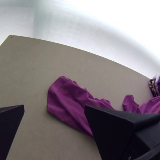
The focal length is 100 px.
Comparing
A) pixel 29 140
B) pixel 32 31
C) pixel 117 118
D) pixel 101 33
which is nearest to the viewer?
pixel 117 118

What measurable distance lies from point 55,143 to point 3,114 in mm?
218

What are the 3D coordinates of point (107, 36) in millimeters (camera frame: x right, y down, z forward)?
(168, -241, 529)

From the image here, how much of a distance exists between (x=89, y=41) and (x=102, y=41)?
78 millimetres

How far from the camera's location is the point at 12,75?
0.907 feet

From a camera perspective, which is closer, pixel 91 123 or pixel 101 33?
pixel 91 123

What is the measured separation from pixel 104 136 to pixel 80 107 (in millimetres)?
221

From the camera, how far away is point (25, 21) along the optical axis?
40.2cm

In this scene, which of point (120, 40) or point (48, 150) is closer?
point (48, 150)

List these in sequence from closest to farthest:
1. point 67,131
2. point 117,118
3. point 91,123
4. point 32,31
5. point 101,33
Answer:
point 117,118
point 91,123
point 67,131
point 32,31
point 101,33

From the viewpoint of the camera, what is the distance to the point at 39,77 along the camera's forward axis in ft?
1.029

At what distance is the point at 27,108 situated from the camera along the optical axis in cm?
24.2

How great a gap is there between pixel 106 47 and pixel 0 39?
2.120 feet

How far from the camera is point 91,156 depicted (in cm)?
23.4

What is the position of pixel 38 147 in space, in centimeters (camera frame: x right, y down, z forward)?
(-9.1, 16.8, 19.8)

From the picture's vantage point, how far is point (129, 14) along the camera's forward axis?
416 millimetres

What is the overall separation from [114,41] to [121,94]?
0.311m

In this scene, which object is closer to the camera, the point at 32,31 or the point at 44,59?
the point at 44,59

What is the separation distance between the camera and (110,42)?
0.560 metres

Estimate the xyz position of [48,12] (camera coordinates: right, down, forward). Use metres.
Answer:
(-0.127, -0.321, 0.390)

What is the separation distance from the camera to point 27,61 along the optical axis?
1.093 ft

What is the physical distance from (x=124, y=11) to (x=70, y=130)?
57.2cm

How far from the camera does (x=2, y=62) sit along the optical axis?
11.23 inches
